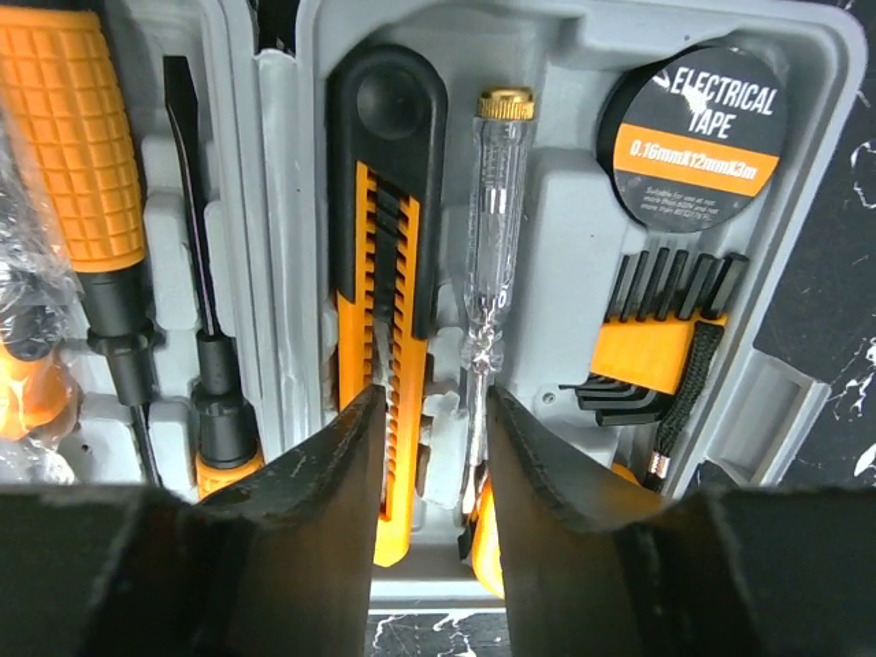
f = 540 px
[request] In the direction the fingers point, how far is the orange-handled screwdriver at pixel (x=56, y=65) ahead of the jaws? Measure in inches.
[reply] Approximately 1.1 inches.
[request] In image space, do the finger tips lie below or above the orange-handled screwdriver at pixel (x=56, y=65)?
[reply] In the photo, the finger tips are below the orange-handled screwdriver at pixel (x=56, y=65).
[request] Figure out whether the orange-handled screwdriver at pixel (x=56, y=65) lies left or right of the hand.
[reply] That's left.
